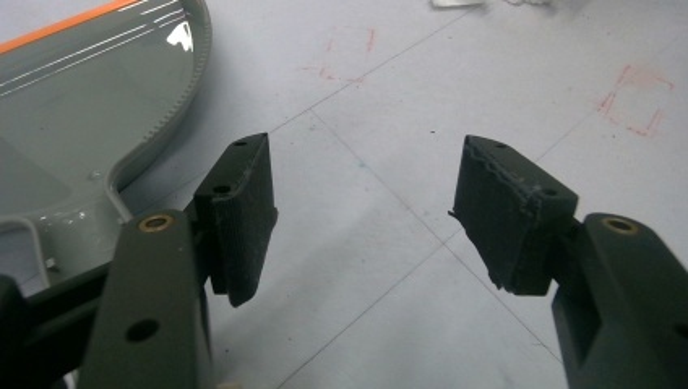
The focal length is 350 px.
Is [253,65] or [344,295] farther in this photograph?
[253,65]

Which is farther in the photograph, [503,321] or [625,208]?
[625,208]

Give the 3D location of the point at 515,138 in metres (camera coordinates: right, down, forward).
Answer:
(0.083, -0.027, 0.170)

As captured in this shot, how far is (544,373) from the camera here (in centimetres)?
12.3

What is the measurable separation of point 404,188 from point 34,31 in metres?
0.227

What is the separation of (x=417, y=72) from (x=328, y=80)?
0.049 m

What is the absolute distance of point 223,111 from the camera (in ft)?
0.586

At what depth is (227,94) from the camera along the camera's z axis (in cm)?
18.4

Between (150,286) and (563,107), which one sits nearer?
(150,286)

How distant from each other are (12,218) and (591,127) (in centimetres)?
24.0

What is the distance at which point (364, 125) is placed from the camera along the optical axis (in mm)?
174

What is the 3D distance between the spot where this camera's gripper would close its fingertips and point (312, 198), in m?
0.052

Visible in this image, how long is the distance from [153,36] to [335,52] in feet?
0.347

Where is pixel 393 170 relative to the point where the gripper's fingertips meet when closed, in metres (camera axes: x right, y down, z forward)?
(0.018, -0.006, 0.054)

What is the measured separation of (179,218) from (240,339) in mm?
69

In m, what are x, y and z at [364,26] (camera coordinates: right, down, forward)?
(0.012, -0.099, 0.207)

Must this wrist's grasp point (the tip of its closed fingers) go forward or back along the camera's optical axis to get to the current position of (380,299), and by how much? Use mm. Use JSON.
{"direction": "forward", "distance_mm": 28}

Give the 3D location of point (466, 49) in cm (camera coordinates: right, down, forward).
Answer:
(6.9, -8.2, 19.8)

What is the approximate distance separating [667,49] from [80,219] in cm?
29.5

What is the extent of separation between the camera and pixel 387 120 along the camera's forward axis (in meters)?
0.176

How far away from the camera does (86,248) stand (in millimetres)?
115

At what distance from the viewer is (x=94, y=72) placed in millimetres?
190

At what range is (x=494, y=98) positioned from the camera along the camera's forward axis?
0.596 feet

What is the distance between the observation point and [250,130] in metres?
0.173

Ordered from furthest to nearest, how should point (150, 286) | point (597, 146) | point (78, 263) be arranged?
point (597, 146) > point (78, 263) > point (150, 286)

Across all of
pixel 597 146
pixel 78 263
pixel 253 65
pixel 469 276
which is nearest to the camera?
pixel 78 263

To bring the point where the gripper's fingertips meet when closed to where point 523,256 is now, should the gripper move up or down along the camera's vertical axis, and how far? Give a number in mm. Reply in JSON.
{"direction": "down", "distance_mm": 19}
